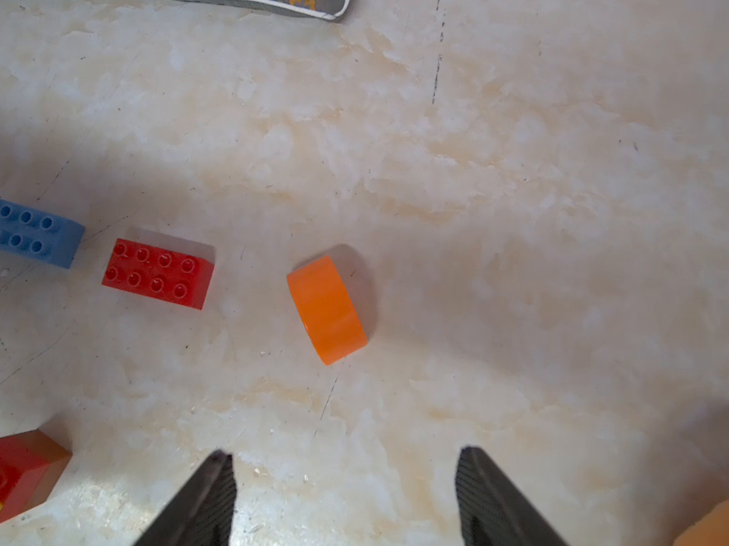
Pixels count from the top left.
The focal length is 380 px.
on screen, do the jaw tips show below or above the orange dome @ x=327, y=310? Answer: Below.
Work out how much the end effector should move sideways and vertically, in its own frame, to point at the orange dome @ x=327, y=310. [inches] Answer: Left 0.4 inches and down 1.4 inches.
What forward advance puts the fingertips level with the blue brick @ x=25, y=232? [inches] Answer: 7.1 inches.
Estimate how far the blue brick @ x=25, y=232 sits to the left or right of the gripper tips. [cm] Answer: Left 22.4 centimetres.
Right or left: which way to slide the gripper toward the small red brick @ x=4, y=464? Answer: Left.
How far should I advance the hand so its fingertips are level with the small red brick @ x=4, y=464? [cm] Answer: 7.9 centimetres.
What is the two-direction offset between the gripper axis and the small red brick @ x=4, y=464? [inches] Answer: Left 7.5 inches and down 3.9 inches.
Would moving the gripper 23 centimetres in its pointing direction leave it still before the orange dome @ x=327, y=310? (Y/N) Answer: N.
